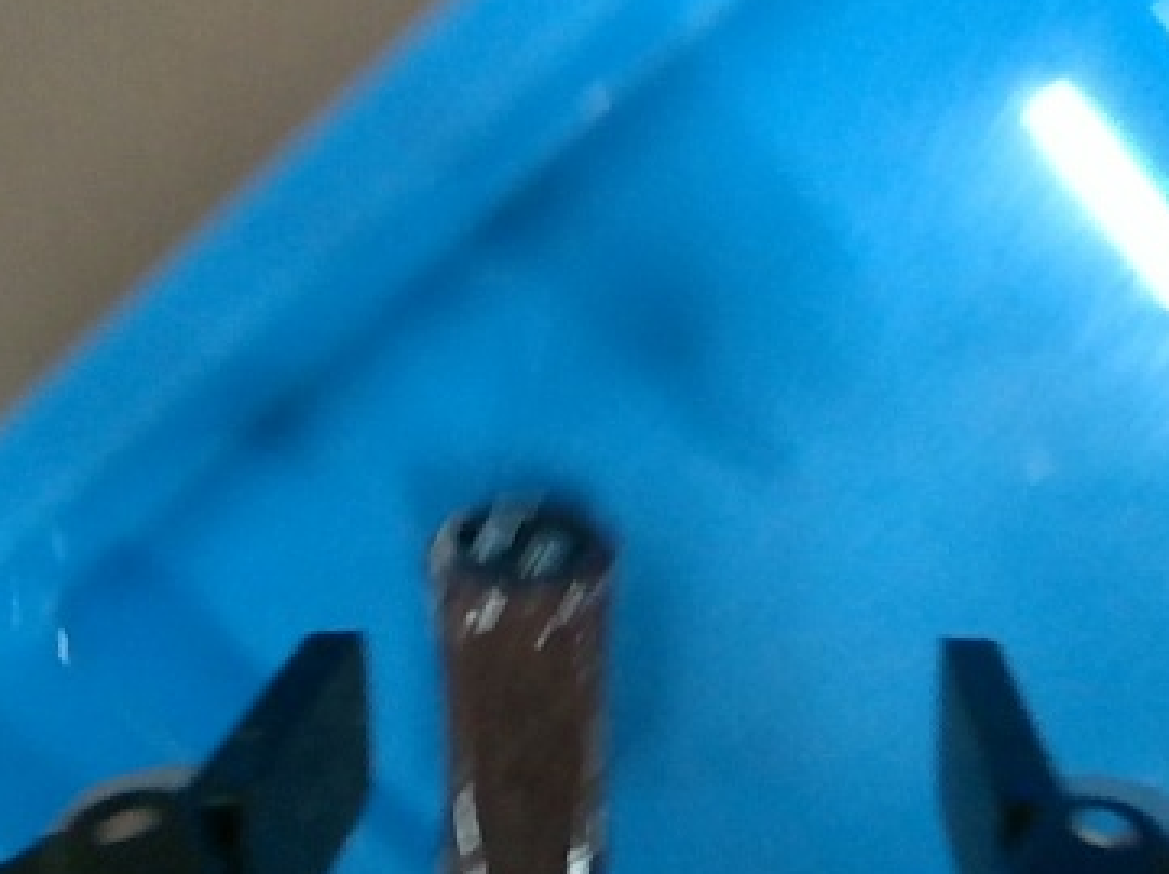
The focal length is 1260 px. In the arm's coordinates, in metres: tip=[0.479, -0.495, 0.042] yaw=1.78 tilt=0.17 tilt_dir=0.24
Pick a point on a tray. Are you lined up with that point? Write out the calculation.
Tray: at (979, 341)
Spot straight below the gripper: (664, 570)
Gap right in the image: about 0.050 m
Gap up in the image: about 0.038 m
Image right, in the arm's axes = (cos(yaw), sin(yaw)) = (cos(1.78), sin(1.78)) = (-0.208, 0.978)
Image up, in the arm's axes = (-sin(yaw), cos(yaw)) = (-0.978, -0.208)
Move = gap right * image right + gap up * image up = 0.050 * (-0.208, 0.978) + 0.038 * (-0.978, -0.208) = (-0.048, 0.041) m
Target = tip + move = (0.479, -0.495) + (-0.048, 0.041) = (0.431, -0.454) m
Length of the move = sqrt((-0.048)^2 + 0.041^2) = 0.063 m
Lined up (within 0.02 m)? 0.063 >= 0.02, so no
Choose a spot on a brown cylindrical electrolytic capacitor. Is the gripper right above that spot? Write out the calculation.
Brown cylindrical electrolytic capacitor: at (526, 713)
Spot straight below the gripper: (664, 570)
Gap right in the image: about -0.021 m
Gap up in the image: about -0.010 m
Image right, in the arm's axes = (cos(yaw), sin(yaw)) = (cos(1.78), sin(1.78)) = (-0.208, 0.978)
Image up, in the arm's axes = (-sin(yaw), cos(yaw)) = (-0.978, -0.208)
Move = gap right * image right + gap up * image up = -0.021 * (-0.208, 0.978) + (-0.010) * (-0.978, -0.208) = (0.014, -0.018) m
Target = tip + move = (0.479, -0.495) + (0.014, -0.018) = (0.493, -0.513) m
Length of the move = sqrt(0.014^2 + (-0.018)^2) = 0.023 m
Lined up (within 0.02 m)? 0.023 >= 0.02, so no
